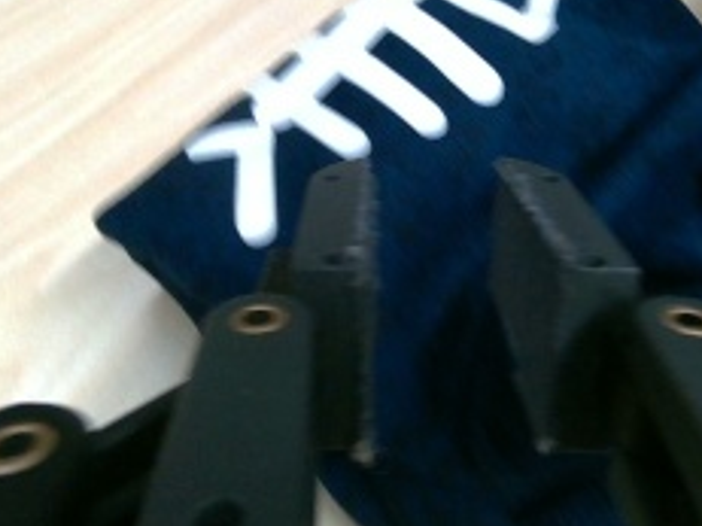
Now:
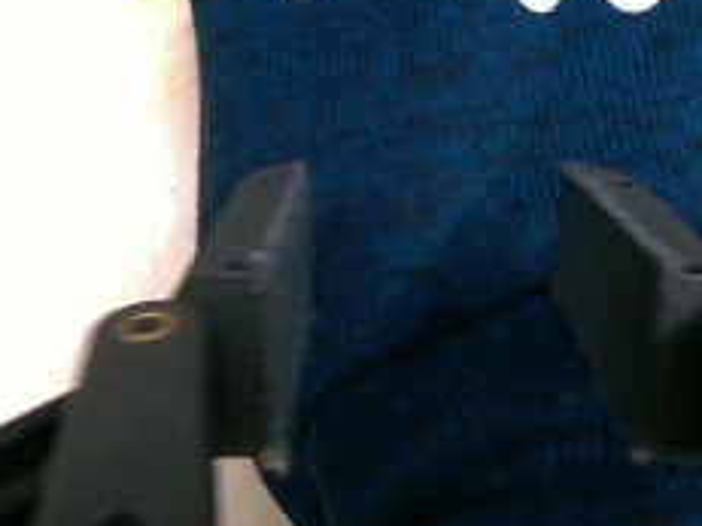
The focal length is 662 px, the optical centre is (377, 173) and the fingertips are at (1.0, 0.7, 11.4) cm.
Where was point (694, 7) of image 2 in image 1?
[524, 74]
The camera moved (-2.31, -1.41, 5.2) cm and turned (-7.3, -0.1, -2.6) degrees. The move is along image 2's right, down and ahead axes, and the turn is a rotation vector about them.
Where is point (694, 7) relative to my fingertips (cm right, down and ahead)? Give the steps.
Match in image 1: (524, 74)
Lens distortion: small
With the camera's turn undone = (524, 74) rotated by (7.3, 0.1, 2.6) degrees = (536, -7)
Shift in x = 536 - 694 = -158 px
Pixels from centre = 536 - 377 = 159 px
Depth = (focal length * move right - pixels from centre * move ahead) / shift = (662 * (-2.31) - 159 * 5.2) / (-158) = (-1529.22 - 826.8) / (-158) = -2356.02 / (-158) = 14.9 cm
Right of the camera = (x - centre x) * depth / focal length = (694 - 377) * 14.9 / 662 = 7.1 cm
Down from the camera = (y - centre y) * depth / focal length = (7 - 173) * 14.9 / 662 = -3.7 cm
Offset = (right, down, depth) - fingertips = (7.1, -3.7, 14.9) - (1.0, 0.7, 11.4) = (6.1, -4.4, 3.5) cm
Between the fingers? no
